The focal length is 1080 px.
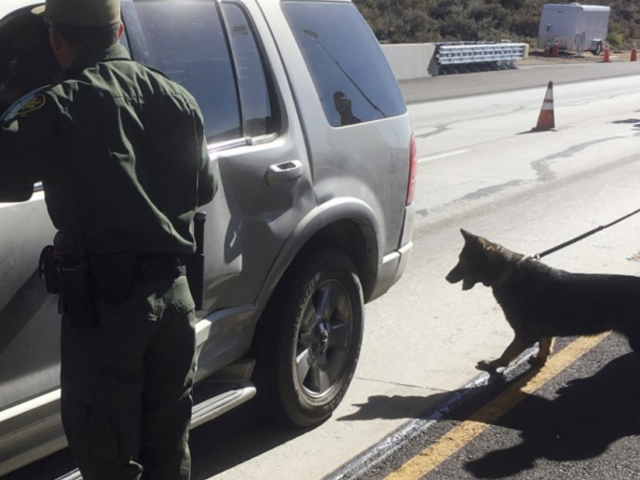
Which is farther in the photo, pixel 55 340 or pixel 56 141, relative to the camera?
pixel 55 340

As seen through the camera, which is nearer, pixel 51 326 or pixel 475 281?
pixel 51 326

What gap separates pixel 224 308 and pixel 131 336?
4.07 ft

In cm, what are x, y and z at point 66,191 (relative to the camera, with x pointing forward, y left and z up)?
(294, 70, 13)

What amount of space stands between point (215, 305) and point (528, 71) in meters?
33.5

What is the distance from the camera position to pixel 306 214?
4.67m

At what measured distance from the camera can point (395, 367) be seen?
6.06m

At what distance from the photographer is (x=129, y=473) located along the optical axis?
10.2ft

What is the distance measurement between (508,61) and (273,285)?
3459 centimetres

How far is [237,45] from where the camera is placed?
14.7ft

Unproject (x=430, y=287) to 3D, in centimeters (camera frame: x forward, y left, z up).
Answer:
(780, -80, -34)

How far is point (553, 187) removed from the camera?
12.5m

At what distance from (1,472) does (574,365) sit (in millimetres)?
3767

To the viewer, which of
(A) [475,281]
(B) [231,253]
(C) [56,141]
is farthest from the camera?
(A) [475,281]

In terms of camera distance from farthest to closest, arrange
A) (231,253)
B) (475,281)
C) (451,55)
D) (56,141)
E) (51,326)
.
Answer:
(451,55) > (475,281) > (231,253) > (51,326) > (56,141)

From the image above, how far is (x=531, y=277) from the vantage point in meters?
5.87

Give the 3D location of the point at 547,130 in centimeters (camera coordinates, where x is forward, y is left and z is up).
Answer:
(1840, -383, 184)

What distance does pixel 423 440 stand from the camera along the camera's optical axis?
4.99 m

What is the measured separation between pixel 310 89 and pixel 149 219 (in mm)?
1994

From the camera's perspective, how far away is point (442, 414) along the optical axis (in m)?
5.35

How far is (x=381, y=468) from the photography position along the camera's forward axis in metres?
4.67

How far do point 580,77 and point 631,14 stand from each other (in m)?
33.4

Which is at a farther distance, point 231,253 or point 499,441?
point 499,441
